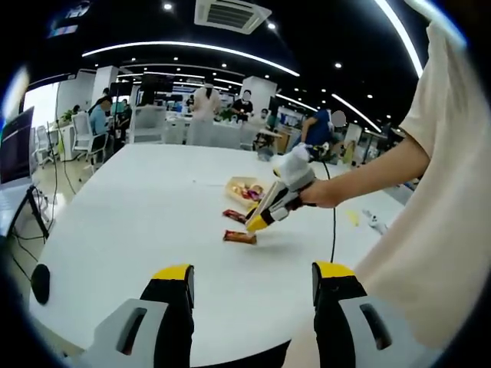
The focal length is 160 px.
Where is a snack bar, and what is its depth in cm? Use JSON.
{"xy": [239, 238], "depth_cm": 39.2}
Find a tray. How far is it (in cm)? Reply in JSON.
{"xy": [230, 185], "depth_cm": 61.4}
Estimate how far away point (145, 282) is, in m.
0.223
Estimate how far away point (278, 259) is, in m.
0.367
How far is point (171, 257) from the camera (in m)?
0.299
